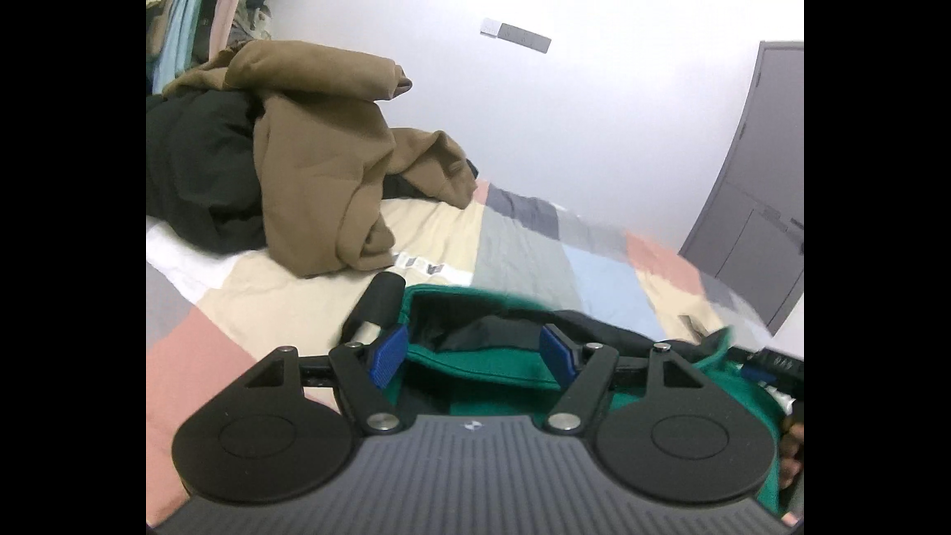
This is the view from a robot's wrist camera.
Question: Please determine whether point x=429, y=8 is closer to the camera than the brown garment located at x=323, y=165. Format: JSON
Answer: {"answer": false}

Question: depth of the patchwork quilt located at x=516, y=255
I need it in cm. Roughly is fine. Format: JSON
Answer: {"answer_cm": 48}

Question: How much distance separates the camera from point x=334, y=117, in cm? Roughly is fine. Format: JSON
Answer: {"answer_cm": 35}

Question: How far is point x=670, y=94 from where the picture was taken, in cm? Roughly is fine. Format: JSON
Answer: {"answer_cm": 122}

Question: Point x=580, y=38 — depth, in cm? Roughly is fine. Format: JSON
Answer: {"answer_cm": 114}

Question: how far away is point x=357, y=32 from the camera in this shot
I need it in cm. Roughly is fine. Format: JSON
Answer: {"answer_cm": 118}

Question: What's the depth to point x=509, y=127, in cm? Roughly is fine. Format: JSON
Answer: {"answer_cm": 144}

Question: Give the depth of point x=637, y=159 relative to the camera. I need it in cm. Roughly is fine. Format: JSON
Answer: {"answer_cm": 145}

